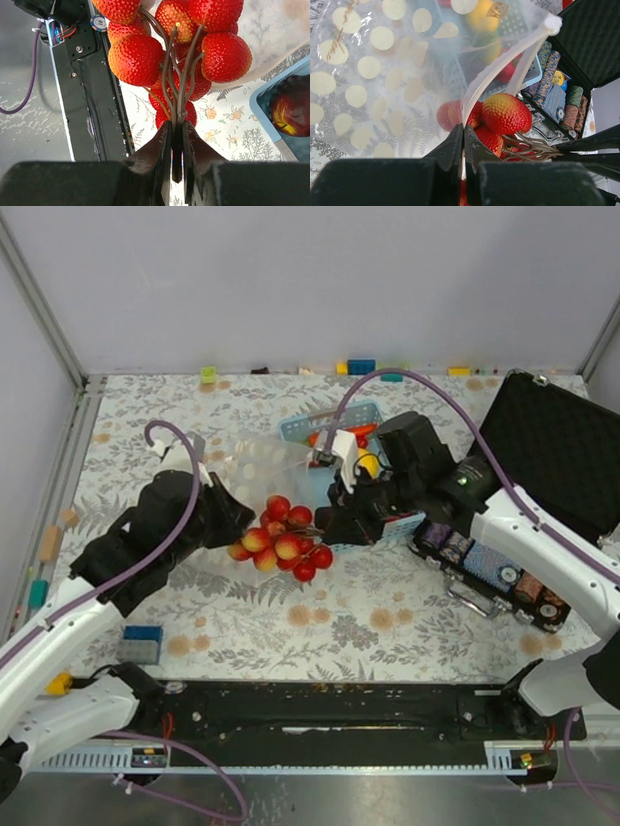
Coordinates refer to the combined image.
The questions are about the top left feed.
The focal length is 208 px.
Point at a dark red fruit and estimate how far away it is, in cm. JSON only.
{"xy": [298, 110], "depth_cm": 25.6}
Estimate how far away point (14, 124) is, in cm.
47.3
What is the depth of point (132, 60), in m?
0.141
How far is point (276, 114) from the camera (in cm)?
27.2
